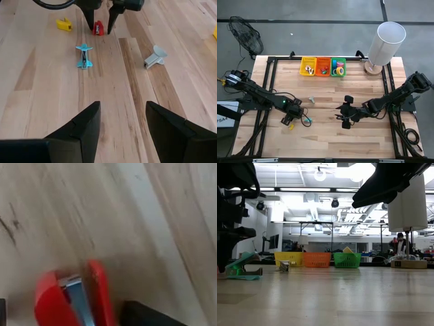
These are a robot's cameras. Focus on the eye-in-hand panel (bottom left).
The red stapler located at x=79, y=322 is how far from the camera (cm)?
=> It's roughly 9.4 cm from the lens.
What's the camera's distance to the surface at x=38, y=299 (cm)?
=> The camera is 9.0 cm from the surface at x=38, y=299.
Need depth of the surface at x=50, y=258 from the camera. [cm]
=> Around 10.7 cm.
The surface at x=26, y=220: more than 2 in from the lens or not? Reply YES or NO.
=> YES
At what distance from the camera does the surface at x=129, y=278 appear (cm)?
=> 11.4 cm.
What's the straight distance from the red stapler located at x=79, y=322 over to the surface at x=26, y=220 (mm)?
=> About 40 mm apart.
